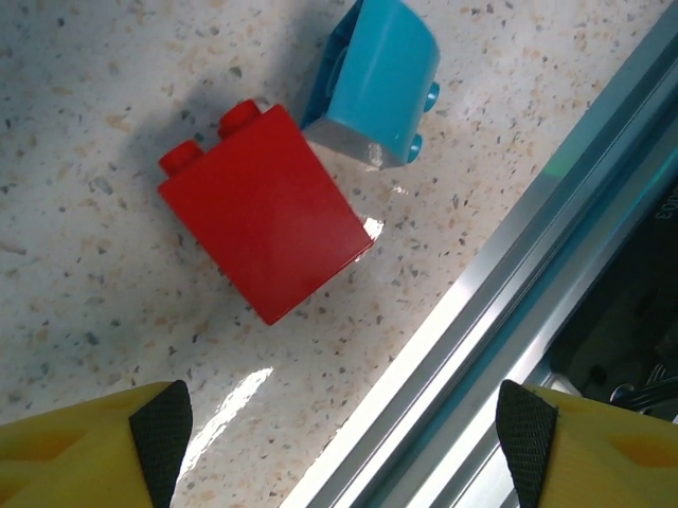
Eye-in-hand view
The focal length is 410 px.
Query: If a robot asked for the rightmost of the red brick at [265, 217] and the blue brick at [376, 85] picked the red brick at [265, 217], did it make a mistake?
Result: yes
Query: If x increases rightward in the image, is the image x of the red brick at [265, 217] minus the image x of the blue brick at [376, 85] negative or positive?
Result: negative
